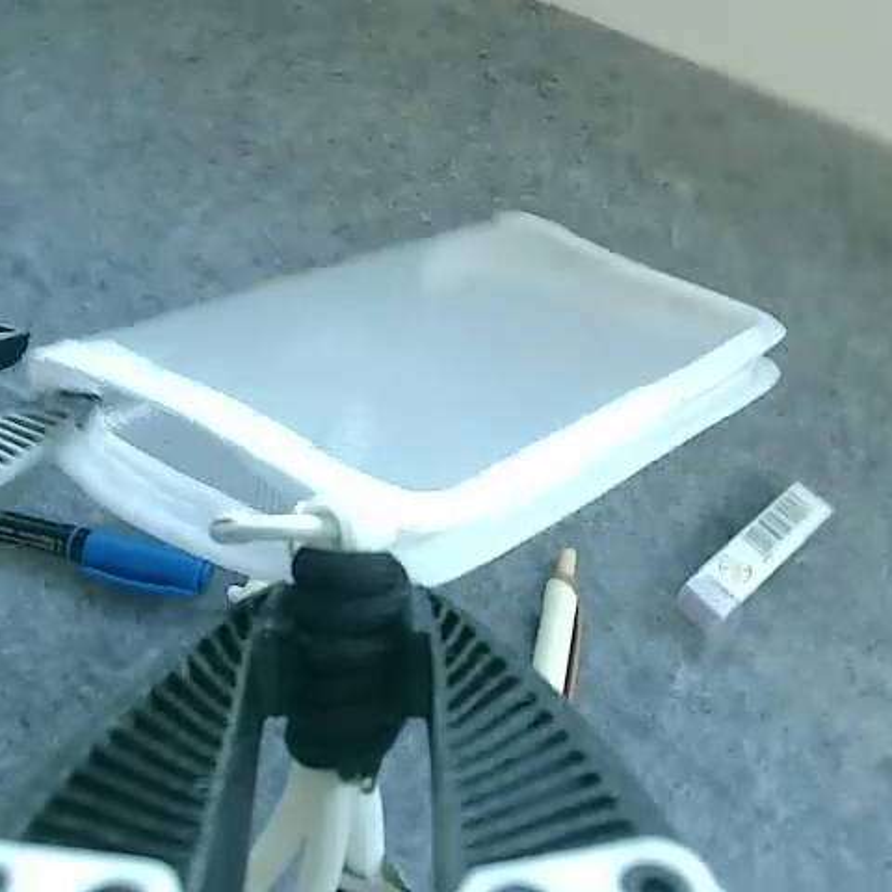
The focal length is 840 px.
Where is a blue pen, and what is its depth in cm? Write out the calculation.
Location: (129, 558)
Edge pixels: (91, 575), (101, 530)
Size in the image = sqrt((101 - 91)**2 + (575 - 530)**2) = 46 px
Actual size ~ 1.4 cm
Distance from the camera = focal length * actual size / size in the image = 840 * 1.4 / 46 = 25.6 cm
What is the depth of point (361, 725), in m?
0.120
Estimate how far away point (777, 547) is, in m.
0.269
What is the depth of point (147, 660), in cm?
25.5
